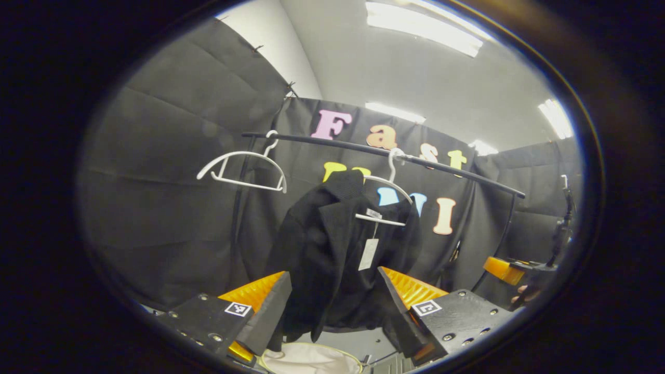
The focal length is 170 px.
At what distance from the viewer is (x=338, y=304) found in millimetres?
393

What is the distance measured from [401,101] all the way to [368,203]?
2898 mm

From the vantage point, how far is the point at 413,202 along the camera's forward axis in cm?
44.1

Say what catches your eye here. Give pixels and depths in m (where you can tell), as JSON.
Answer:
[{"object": "black woven jacket", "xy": [332, 259], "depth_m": 0.221}, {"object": "white plastic hanger", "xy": [387, 200]}, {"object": "black rail", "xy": [441, 167], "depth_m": 0.363}]

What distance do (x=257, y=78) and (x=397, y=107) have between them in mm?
2608

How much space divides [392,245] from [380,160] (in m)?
0.869

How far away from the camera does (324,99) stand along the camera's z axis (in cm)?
303.6

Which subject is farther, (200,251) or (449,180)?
(449,180)

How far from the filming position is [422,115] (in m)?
2.480

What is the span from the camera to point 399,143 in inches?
46.26

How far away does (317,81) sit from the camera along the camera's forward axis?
2.481 metres

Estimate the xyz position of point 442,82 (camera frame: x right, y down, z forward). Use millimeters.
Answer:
(1597, -1741, 1494)

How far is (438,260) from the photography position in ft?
2.634

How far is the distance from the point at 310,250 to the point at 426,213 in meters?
0.952

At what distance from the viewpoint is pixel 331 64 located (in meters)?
1.951

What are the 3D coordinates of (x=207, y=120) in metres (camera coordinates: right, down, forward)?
(-0.662, -0.416, 0.625)

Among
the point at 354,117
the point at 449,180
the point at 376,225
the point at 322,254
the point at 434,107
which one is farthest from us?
the point at 434,107

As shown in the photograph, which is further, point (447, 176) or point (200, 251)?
point (447, 176)
